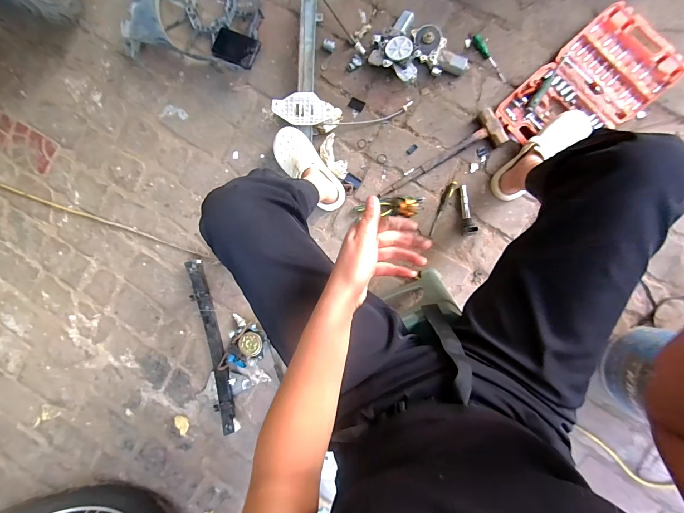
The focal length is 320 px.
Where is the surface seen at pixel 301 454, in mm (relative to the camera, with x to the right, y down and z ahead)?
(-42, 207, 330)

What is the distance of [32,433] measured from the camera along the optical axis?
111.5cm

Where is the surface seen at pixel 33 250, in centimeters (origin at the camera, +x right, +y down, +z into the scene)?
(-101.2, -1.7, 104.4)

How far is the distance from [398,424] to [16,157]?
1.35 metres

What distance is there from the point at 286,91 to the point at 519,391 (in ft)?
3.04

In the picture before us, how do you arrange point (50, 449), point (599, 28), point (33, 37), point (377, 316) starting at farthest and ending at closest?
point (50, 449) > point (33, 37) > point (599, 28) > point (377, 316)

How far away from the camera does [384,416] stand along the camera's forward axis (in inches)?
16.19

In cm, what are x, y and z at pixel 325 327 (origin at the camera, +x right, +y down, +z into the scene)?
(-1.8, 7.6, 33.5)

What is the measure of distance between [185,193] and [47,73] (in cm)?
58.8

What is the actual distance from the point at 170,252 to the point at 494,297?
0.90 m

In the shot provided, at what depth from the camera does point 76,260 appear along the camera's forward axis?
1.03 m

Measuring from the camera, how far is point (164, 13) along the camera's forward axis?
3.087 ft

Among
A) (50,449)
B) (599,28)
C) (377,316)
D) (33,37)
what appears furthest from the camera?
(50,449)

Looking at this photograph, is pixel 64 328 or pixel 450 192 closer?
pixel 450 192

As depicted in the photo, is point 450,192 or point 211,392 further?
point 211,392

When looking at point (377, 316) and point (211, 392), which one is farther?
point (211, 392)

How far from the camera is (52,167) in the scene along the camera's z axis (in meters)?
1.01

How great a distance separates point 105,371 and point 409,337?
3.588 feet

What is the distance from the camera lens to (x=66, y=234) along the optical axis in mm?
1029

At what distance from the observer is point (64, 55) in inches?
38.81

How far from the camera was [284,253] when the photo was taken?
47.1 centimetres

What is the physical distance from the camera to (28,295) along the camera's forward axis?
1072 millimetres

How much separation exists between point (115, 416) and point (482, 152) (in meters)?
1.40
